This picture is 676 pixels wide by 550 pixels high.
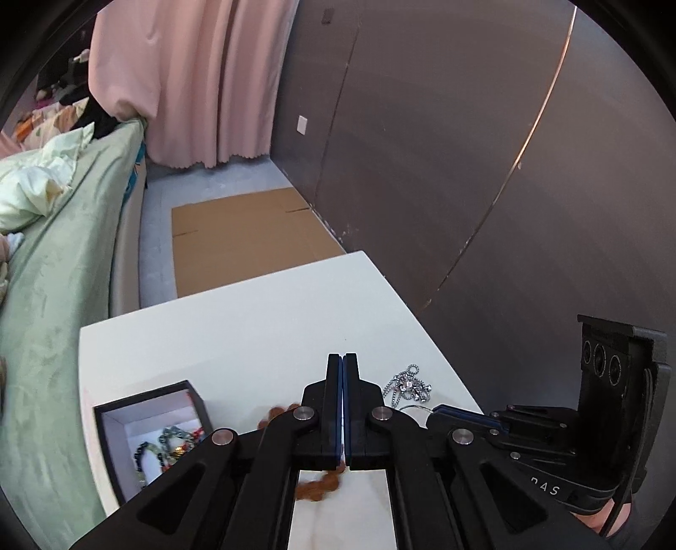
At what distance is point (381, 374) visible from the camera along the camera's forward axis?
283 mm

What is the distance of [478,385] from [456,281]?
1.042 ft

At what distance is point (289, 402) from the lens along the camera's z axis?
0.242 m

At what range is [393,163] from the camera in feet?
2.373

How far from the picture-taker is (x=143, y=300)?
0.723 metres

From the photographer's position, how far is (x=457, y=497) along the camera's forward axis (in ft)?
0.150

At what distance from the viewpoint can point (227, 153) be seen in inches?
51.23

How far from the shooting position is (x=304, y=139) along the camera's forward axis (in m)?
1.119

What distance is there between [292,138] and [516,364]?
1.434 metres

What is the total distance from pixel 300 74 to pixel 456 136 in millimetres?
1000

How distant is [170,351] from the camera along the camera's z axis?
0.785ft

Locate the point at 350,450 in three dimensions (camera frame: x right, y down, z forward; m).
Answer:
(0.003, 0.046, 0.067)

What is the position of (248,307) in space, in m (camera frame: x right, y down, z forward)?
(-0.112, 0.016, 0.302)

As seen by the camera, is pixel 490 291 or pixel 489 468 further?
pixel 490 291

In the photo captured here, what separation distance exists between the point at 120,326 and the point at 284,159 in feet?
4.635

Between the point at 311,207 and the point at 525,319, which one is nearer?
the point at 525,319

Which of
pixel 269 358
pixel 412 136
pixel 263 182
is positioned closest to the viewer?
pixel 269 358

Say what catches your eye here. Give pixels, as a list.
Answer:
- green bed [55,296]
